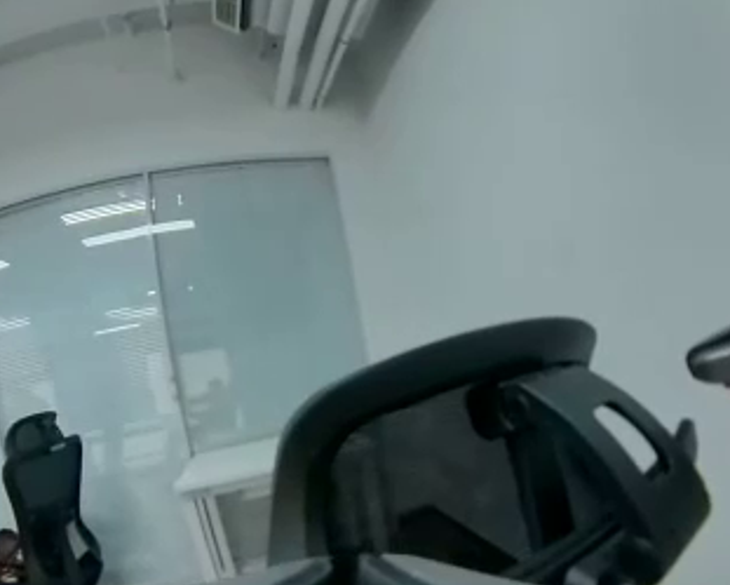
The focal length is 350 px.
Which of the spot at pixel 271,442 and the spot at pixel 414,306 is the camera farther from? the spot at pixel 414,306
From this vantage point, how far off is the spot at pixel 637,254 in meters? 0.85 metres
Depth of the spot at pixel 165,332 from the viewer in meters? 1.65 metres
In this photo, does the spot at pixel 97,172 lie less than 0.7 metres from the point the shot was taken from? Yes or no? no
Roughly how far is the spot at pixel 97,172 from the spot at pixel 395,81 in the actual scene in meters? 1.69 metres
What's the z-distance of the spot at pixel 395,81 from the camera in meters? 1.91 metres
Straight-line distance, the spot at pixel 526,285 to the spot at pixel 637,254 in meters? 0.42 metres
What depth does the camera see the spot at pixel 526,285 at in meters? 1.23 metres
